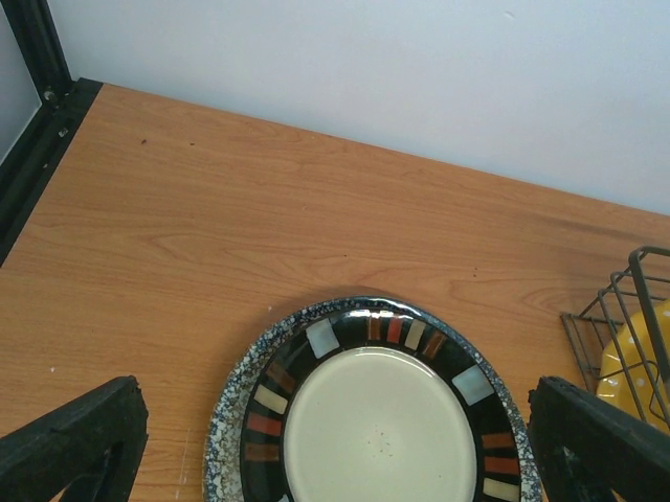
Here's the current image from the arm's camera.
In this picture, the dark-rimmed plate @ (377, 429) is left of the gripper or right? Right.
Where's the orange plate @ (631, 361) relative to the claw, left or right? Right.
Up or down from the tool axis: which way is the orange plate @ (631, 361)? Down.
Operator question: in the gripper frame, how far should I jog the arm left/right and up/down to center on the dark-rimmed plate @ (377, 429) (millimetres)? Right: 34 mm / down: 200 mm.
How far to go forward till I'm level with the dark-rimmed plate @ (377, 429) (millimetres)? About 171 mm.
